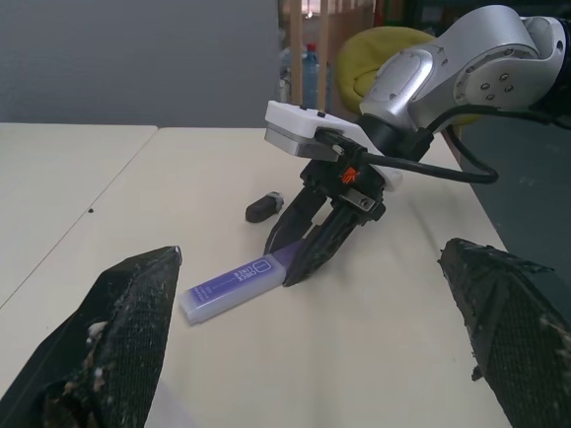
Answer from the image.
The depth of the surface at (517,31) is 0.242 m.
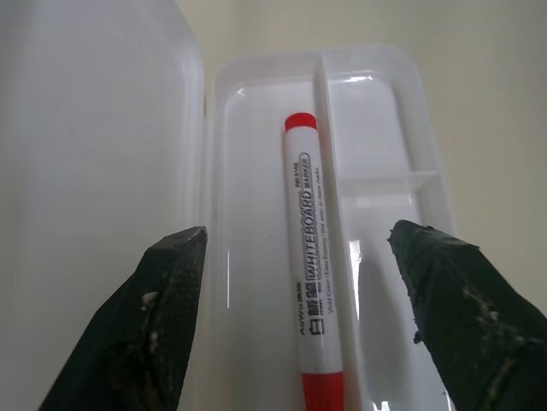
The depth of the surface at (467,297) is 0.065 m.
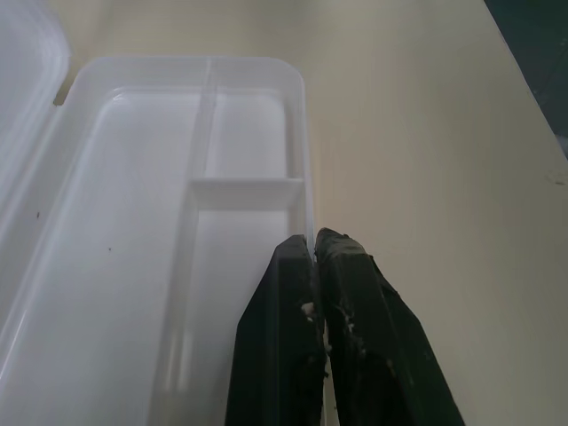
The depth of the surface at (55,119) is 0.131 m.
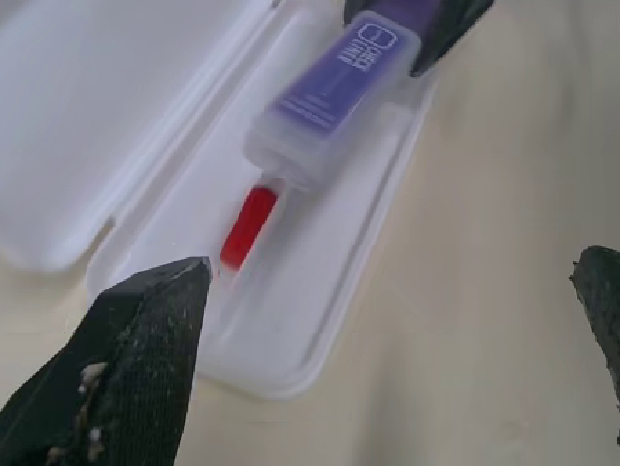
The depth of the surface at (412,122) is 0.250 m.
